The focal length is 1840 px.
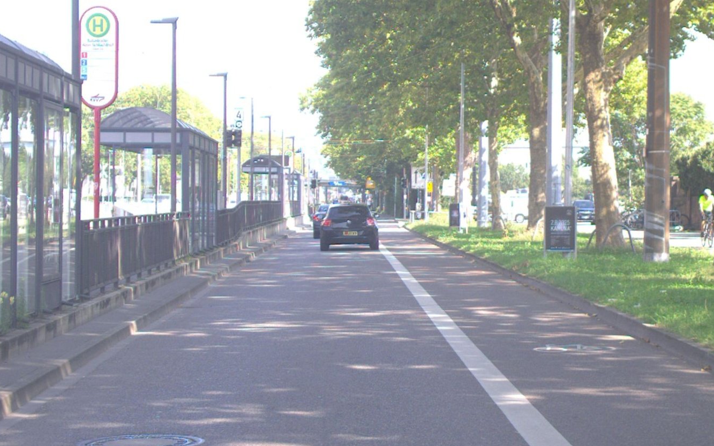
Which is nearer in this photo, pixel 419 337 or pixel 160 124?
pixel 419 337

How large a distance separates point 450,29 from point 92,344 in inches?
1545

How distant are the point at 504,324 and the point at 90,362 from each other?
634 cm

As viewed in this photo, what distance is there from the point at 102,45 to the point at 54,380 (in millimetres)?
10924

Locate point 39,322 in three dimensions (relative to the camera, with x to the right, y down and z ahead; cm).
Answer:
(-295, 92, 1713)

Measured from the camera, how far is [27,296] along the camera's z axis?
16965 millimetres

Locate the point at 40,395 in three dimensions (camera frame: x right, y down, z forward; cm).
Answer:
(-239, 130, 1389)

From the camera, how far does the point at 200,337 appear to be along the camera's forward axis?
65.5ft

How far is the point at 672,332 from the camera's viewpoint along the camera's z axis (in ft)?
60.1

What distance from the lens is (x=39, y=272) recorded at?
17.5 meters

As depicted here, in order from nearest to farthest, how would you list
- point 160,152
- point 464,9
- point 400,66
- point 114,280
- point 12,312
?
point 12,312
point 114,280
point 160,152
point 464,9
point 400,66

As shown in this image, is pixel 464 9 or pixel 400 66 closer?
pixel 464 9

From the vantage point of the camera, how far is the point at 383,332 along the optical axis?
67.5 feet

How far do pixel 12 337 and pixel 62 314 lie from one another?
2903 millimetres

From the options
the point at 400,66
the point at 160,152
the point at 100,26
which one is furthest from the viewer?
the point at 400,66

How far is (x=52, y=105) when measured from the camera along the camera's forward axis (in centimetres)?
1833

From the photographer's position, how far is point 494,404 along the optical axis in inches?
528

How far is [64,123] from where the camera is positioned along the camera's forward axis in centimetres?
1884

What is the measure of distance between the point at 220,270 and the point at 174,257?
18.6ft

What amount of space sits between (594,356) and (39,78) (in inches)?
230

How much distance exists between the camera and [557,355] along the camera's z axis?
17226 millimetres

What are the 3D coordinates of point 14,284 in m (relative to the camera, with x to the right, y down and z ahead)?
(-3.07, 0.54, 16.52)
